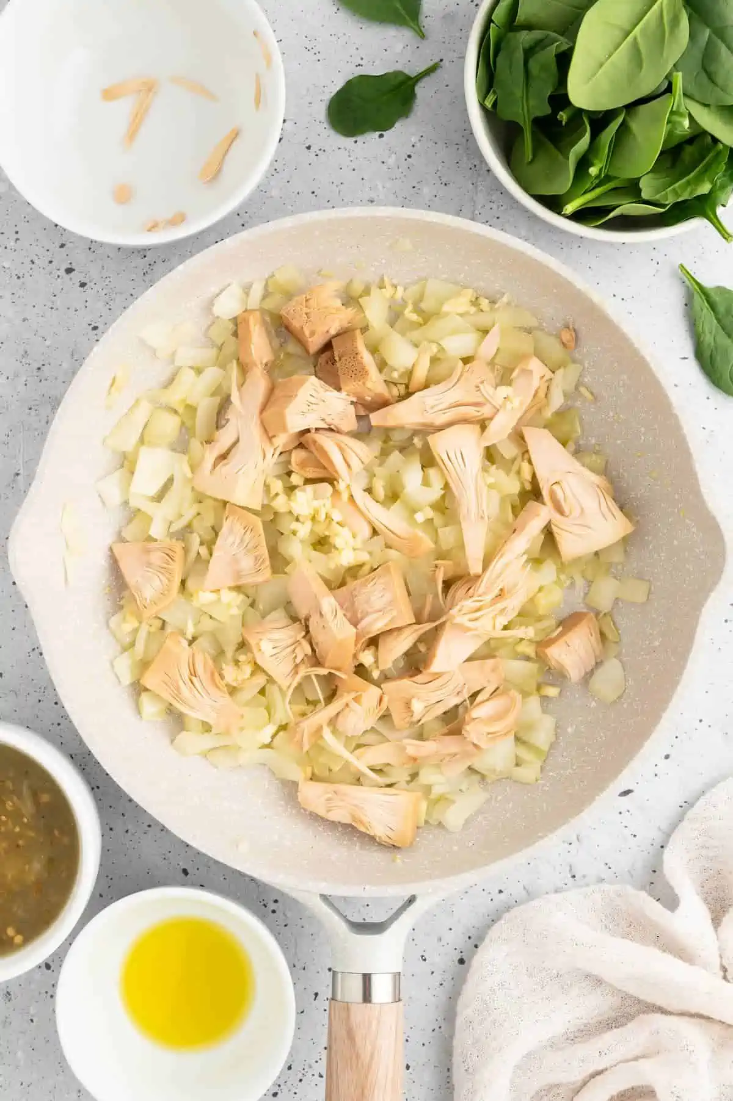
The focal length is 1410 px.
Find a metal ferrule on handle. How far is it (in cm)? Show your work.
Position in the image: (366, 988)
Edges: (332, 987), (399, 988)
Size in the image = √((399 − 332)² + (988 − 987)²) = 67 px
Physical size ≈ 2.7 cm
Distance from the camera = focal length × physical size ÷ size in the image = 1410 × 2.7 ÷ 67 = 56.8 cm
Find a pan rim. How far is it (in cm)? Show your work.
Position in the image: (294, 224)
Edges: (344, 207), (399, 895)
Size in the image = √((399 − 344)² + (895 − 207)²) = 690 px
Physical size ≈ 28.2 cm
Distance from the camera = focal length × physical size ÷ size in the image = 1410 × 28.2 ÷ 690 = 57.6 cm
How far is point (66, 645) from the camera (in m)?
0.585
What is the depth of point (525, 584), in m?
0.598
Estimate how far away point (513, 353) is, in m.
0.611
